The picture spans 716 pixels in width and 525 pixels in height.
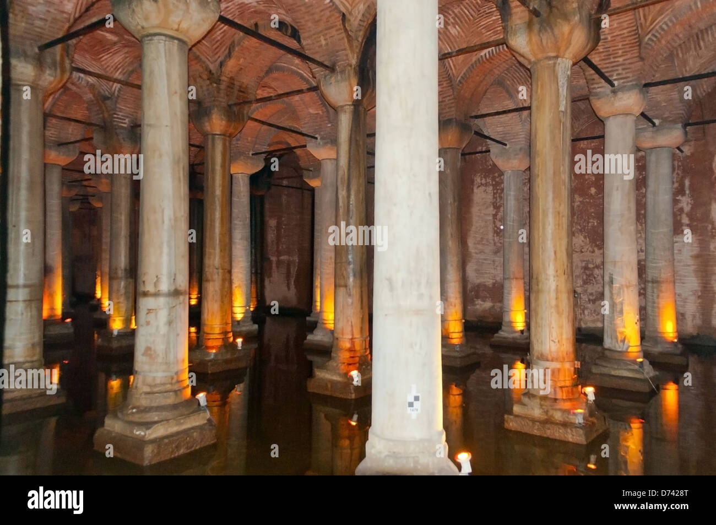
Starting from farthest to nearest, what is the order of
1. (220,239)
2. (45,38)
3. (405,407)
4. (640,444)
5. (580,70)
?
(580,70)
(220,239)
(45,38)
(640,444)
(405,407)

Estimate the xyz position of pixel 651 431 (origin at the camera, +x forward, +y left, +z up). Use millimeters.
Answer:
(6160, -3679, -2110)

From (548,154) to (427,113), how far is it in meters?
3.10

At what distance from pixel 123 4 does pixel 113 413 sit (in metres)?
4.62

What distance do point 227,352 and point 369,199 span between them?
11.0 m

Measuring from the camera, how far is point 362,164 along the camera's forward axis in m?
8.22

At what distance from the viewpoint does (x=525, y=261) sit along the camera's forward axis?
1416 centimetres

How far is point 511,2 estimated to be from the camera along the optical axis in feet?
21.3

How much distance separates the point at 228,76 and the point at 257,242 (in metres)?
12.1

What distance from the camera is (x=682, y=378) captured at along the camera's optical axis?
9000mm

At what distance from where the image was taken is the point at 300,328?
1582cm

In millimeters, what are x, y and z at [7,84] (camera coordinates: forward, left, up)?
(3404, 2426, 1235)

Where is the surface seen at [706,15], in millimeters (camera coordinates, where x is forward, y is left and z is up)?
(8648, -6134, 4347)

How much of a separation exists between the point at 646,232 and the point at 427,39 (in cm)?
906

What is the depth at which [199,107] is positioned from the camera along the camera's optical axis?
1001 centimetres

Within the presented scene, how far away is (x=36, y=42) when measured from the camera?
288 inches

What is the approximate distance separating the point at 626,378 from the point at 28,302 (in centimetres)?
938

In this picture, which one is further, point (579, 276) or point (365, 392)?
point (579, 276)

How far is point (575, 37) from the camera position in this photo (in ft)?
20.4

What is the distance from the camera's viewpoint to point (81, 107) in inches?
534
